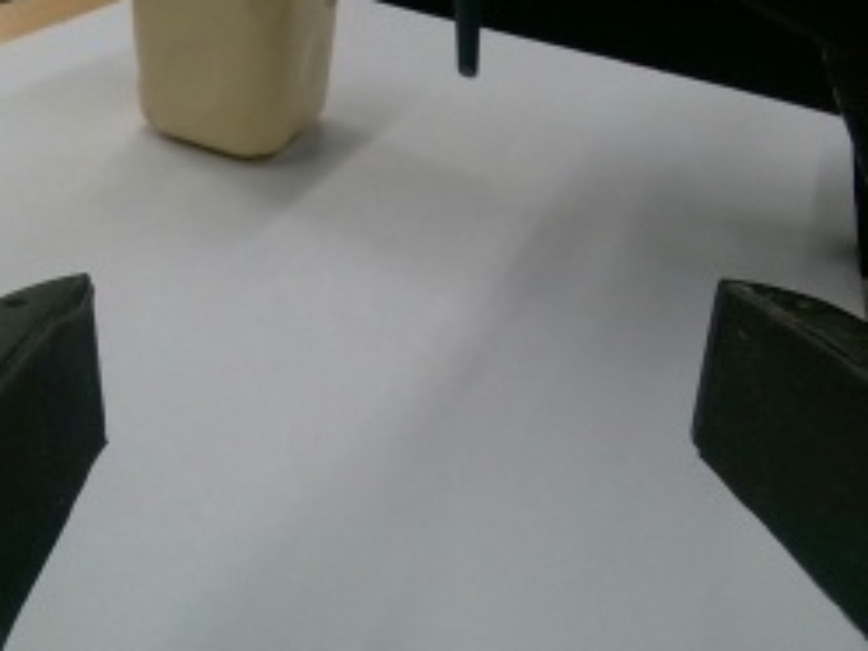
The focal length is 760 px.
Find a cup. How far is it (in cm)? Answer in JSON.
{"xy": [236, 12], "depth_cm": 33.7}
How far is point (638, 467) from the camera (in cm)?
25.5
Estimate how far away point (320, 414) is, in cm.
26.0
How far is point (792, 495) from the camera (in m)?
0.076
